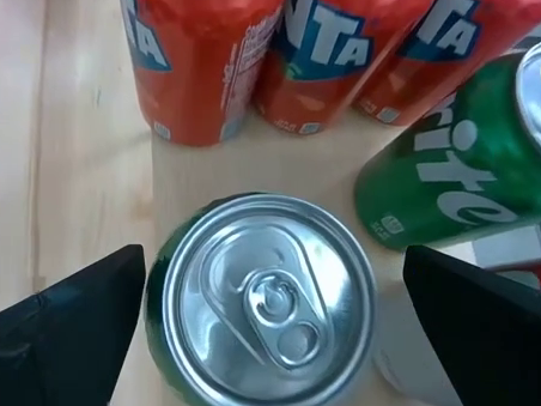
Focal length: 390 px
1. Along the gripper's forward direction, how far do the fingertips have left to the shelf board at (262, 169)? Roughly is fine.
Around 131 mm to go.
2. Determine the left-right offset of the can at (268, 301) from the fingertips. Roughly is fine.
It comes to 5 mm to the left.
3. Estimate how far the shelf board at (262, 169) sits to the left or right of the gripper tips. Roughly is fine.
I'd say 2 mm to the left.
